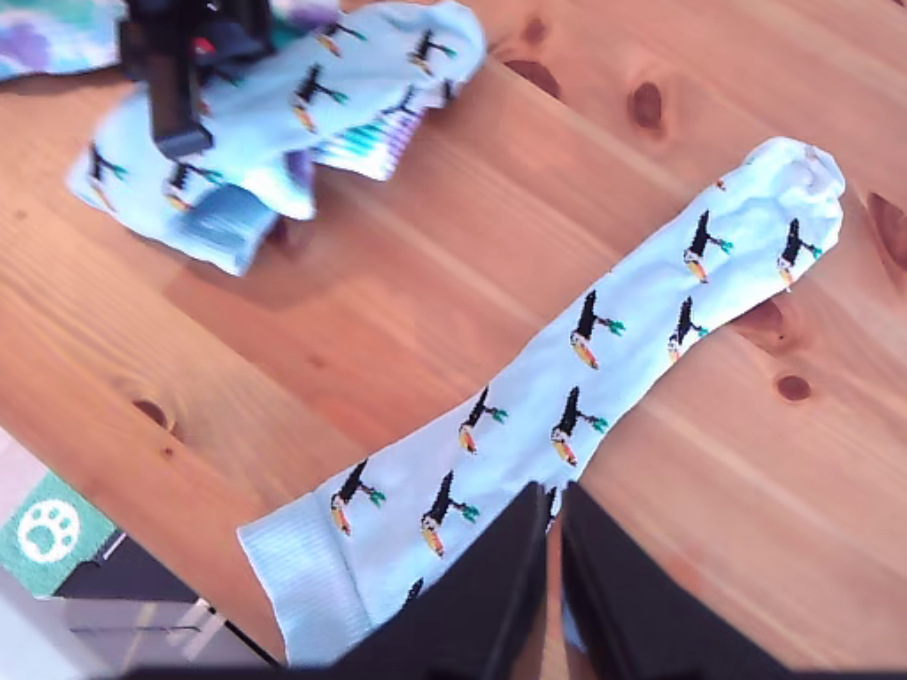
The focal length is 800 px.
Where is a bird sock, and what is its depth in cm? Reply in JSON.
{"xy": [341, 556], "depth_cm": 32.3}
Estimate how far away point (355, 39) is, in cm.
35.4
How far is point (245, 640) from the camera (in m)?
0.335
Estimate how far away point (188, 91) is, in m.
0.277
